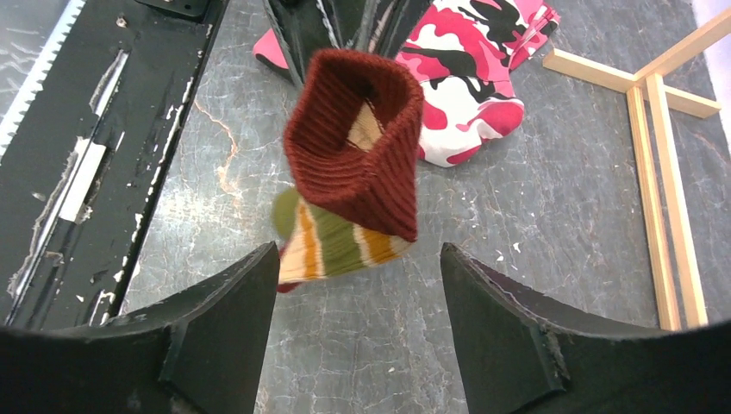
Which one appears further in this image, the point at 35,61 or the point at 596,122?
the point at 596,122

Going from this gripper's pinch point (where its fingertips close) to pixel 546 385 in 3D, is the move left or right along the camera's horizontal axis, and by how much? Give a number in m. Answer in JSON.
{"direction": "right", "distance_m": 0.033}

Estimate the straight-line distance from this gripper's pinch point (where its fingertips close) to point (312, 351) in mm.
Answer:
197

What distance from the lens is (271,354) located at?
0.303 meters

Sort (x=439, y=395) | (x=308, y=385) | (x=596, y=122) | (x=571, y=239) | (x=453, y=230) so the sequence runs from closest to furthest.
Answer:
(x=308, y=385), (x=439, y=395), (x=453, y=230), (x=571, y=239), (x=596, y=122)

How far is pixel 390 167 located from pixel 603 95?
1.725ft

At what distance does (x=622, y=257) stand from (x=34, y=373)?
50.9cm

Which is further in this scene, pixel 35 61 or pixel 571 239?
pixel 571 239

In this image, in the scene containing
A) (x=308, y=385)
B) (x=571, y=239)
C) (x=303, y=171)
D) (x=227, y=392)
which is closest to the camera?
(x=227, y=392)

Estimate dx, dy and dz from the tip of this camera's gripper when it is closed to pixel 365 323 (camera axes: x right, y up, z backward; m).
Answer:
(0.003, -0.085, -0.180)

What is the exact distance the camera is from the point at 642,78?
0.486 metres

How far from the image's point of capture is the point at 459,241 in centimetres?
37.9

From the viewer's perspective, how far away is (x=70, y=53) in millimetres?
338

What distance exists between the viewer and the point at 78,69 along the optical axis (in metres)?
0.336

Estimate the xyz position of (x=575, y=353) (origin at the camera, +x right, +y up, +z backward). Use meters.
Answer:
(0.032, -0.022, -0.055)

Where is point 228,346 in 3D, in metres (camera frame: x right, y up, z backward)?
(-0.034, -0.035, -0.093)

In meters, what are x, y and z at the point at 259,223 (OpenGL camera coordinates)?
(-0.094, -0.014, -0.335)

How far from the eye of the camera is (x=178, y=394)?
0.068 metres

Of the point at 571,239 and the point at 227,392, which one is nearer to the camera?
the point at 227,392

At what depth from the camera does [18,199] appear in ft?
0.955

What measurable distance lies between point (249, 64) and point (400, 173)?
1.080 feet

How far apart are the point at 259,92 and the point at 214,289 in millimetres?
321

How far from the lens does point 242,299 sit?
0.103 metres

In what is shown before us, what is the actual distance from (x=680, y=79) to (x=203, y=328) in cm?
74.0

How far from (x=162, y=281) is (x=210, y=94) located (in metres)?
0.183

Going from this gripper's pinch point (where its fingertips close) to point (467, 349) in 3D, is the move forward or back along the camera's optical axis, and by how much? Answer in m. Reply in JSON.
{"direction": "back", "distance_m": 0.038}

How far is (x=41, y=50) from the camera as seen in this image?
1.095 feet
